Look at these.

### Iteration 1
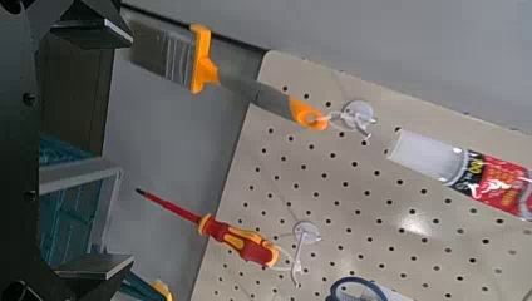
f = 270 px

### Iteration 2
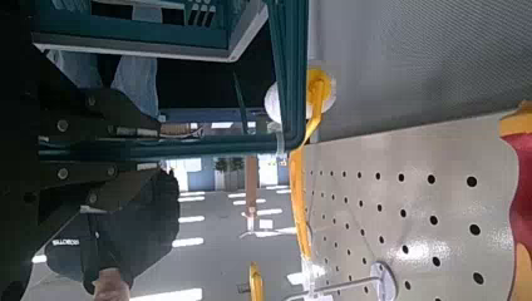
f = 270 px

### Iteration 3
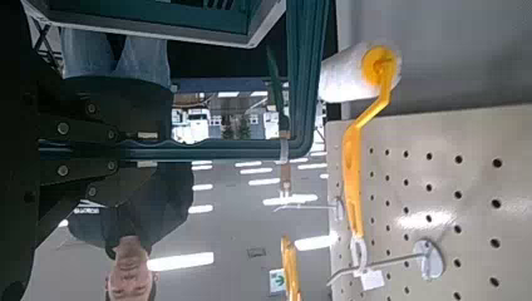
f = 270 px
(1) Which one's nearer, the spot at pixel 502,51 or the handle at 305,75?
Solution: The handle at 305,75
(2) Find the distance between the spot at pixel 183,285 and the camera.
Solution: 130.6 inches
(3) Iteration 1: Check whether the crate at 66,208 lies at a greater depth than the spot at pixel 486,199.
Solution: Yep
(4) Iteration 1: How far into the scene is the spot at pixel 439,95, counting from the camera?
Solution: 12.8 inches
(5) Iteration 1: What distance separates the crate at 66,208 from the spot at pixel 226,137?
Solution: 9.3 inches
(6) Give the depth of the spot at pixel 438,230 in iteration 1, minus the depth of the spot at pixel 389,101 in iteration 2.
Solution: 2.0 inches
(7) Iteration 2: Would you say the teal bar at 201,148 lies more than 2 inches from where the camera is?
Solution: Yep
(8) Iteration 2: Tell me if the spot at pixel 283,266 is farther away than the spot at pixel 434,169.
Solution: Yep
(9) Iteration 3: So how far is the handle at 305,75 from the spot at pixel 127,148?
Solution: 3.8 inches
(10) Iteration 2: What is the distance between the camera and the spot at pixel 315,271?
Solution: 15.4 inches
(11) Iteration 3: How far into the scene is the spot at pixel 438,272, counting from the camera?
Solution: 9.4 inches
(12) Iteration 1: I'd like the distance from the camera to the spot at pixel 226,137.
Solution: 16.4 inches
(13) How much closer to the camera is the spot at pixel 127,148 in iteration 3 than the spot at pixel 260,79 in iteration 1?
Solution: 8.9 inches
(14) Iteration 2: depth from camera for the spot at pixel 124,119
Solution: 4.7 inches
